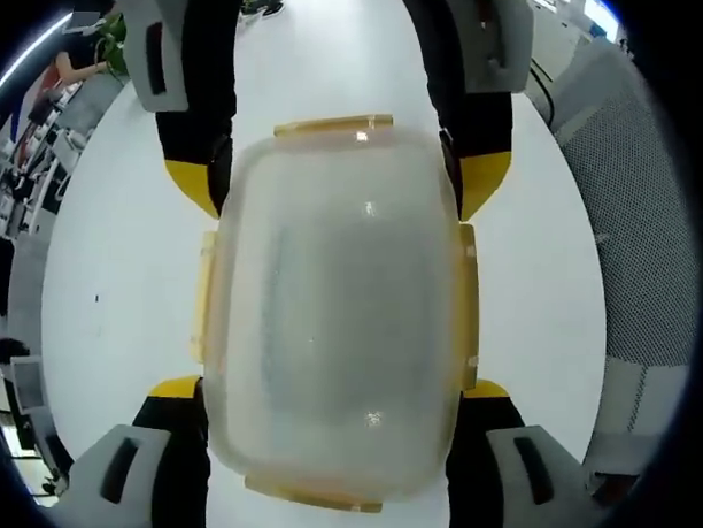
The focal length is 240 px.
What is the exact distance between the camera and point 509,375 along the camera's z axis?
0.426ft

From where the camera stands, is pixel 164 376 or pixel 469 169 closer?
pixel 469 169

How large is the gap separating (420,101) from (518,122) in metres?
0.11

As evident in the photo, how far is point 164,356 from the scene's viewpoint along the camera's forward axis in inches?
6.48

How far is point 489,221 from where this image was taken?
0.16m

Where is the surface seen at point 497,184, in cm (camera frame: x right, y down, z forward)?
(5.5, -3.0, 7.6)

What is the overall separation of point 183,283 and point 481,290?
239 millimetres

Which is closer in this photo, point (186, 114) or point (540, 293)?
point (186, 114)

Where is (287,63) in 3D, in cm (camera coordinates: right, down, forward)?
(-8.4, -27.7, 24.4)

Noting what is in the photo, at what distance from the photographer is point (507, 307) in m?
0.14

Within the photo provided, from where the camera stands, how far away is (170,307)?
17.5 cm

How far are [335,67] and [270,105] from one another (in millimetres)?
97

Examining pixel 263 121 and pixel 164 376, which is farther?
pixel 263 121

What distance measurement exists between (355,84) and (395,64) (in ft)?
0.22

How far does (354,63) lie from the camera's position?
0.738ft

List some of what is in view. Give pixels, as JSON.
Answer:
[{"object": "clear plastic food container", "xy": [339, 310]}, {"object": "white bench", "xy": [117, 287]}]

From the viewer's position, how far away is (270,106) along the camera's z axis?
0.22 metres

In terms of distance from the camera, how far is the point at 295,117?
20.7 centimetres
